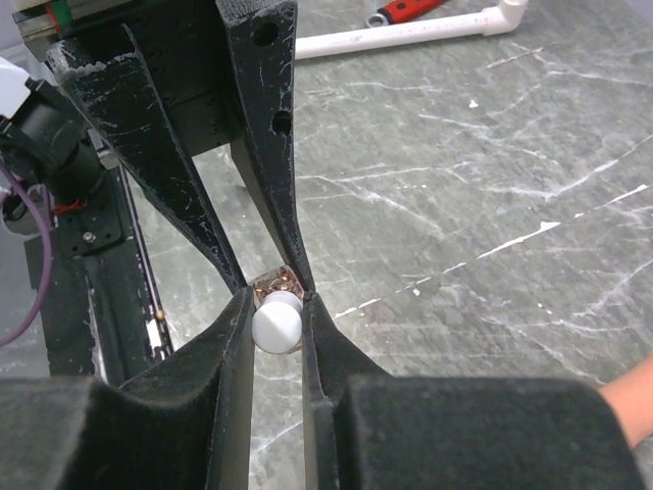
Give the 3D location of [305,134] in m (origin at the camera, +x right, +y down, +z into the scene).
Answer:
(-0.027, -0.138, 0.553)

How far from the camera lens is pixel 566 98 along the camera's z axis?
0.563m

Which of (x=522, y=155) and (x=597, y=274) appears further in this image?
(x=522, y=155)

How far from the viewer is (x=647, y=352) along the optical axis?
0.439 metres

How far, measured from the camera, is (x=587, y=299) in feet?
1.512

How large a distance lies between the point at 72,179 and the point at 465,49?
0.522m

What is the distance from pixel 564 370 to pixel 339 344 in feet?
1.363

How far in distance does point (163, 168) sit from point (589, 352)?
446 mm

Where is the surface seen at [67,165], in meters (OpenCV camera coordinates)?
(-0.283, -0.087, 0.462)

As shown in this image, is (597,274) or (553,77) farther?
(553,77)

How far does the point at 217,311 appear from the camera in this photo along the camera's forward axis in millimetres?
464

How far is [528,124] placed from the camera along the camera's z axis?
21.64 inches

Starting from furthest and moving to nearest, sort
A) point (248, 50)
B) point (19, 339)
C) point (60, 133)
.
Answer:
point (19, 339) > point (60, 133) > point (248, 50)

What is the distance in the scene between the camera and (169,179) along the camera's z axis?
0.142 metres

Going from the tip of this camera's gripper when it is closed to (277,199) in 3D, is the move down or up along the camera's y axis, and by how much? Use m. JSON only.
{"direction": "up", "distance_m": 0.035}

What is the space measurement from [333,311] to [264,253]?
0.328 ft

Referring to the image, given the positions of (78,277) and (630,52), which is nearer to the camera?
(78,277)

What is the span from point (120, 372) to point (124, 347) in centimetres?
2.5

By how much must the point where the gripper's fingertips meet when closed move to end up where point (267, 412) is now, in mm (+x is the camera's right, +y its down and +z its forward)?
(11, -2, -106)

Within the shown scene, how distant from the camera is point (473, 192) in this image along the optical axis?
1.683 feet

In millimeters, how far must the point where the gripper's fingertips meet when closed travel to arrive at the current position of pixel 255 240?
354

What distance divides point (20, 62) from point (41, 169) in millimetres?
320

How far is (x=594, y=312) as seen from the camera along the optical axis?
0.455m

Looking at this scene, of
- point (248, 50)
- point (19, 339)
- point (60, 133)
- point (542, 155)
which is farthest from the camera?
point (542, 155)

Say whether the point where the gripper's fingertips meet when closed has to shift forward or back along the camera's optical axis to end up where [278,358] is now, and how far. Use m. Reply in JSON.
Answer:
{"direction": "back", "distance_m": 0.061}

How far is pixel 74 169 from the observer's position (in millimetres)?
473

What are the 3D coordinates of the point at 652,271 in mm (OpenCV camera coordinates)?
(331, 26, 472)
